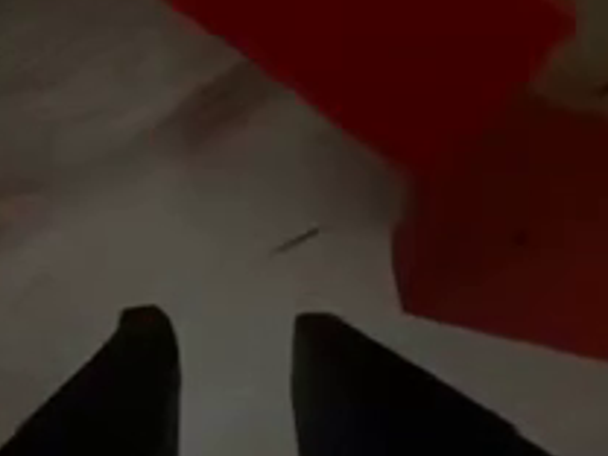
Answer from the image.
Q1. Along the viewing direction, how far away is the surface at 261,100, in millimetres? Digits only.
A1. 113

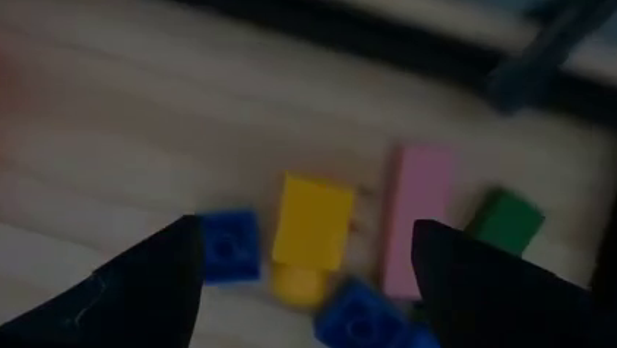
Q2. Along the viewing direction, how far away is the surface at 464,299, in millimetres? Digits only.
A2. 87

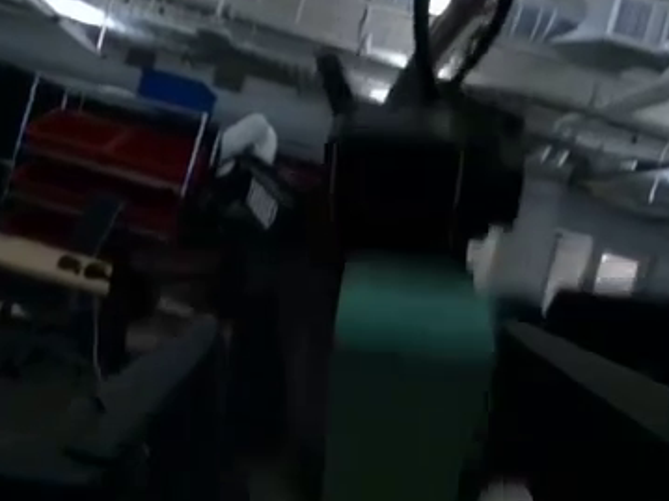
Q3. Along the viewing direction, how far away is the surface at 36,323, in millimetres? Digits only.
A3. 3597

